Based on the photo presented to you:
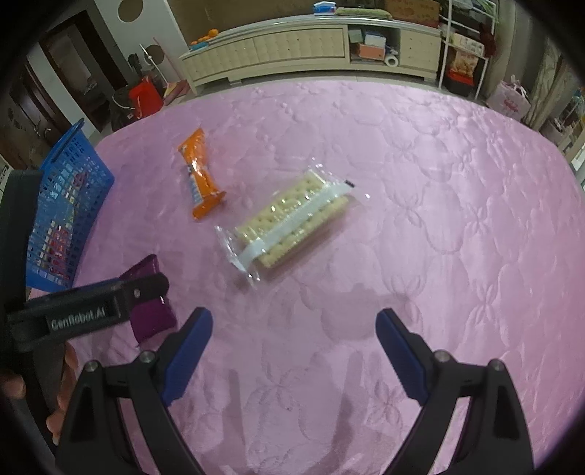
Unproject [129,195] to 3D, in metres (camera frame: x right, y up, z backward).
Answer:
(-0.236, 0.076, -0.251)

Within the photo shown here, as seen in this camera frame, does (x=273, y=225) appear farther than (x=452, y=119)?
No

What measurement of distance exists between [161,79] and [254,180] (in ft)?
7.085

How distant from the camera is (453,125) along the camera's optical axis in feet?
0.674

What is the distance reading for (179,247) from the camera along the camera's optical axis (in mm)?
195

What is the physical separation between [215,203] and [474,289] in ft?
0.785

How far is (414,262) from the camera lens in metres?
0.152

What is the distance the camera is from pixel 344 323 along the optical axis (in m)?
0.144

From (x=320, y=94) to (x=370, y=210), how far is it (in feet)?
0.693

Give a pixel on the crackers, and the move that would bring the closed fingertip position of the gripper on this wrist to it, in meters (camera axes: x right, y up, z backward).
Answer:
[289, 223], offset (-0.004, 0.055, -0.036)

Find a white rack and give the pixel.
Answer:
(464,55)

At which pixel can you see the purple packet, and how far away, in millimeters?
(150,311), 159 millimeters

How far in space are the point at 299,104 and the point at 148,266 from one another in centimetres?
27.1

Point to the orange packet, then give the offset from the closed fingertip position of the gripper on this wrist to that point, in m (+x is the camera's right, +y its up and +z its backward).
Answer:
(200, 175), offset (-0.090, 0.105, -0.063)

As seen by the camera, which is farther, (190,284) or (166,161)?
(166,161)

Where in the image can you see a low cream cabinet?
(300, 51)

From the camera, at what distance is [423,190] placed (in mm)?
175

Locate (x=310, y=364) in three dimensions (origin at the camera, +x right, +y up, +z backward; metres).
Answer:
(0.012, -0.079, -0.136)

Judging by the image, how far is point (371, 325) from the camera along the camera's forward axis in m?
0.140

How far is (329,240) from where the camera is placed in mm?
172

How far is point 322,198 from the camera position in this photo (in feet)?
0.550
